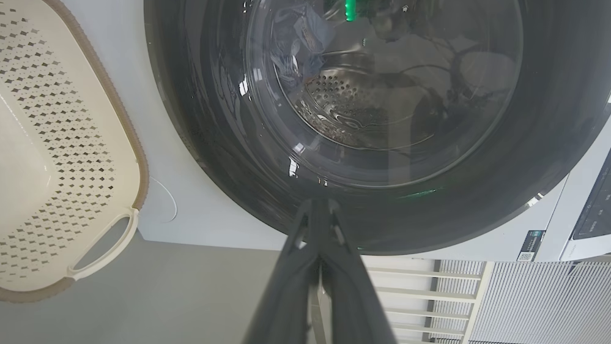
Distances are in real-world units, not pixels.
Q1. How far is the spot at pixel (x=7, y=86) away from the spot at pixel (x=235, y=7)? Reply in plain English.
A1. Around 0.306 metres, point to point.

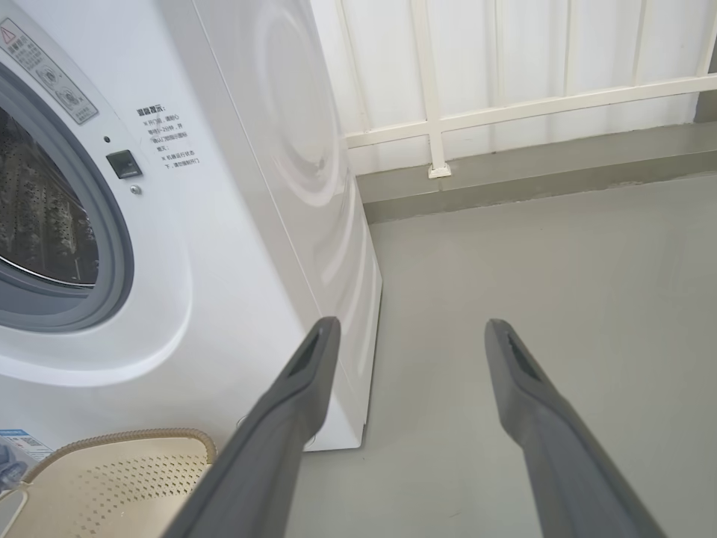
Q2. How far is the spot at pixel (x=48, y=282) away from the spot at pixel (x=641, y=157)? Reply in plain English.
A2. Around 1.220 metres, point to point.

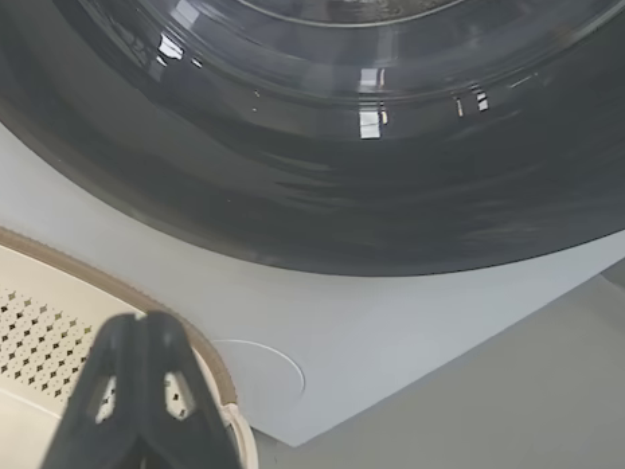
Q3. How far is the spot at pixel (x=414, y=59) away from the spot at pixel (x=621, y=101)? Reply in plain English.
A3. Around 0.097 metres, point to point.

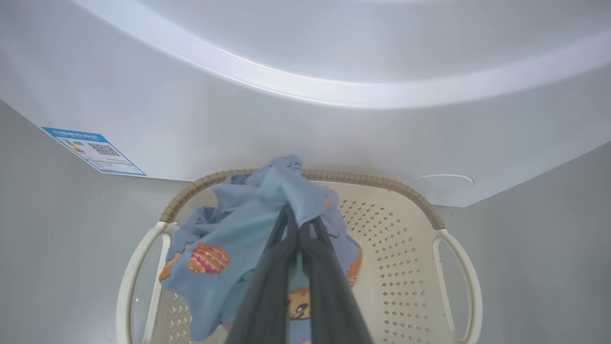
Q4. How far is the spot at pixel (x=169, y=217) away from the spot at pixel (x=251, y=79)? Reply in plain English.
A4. Around 0.145 metres, point to point.

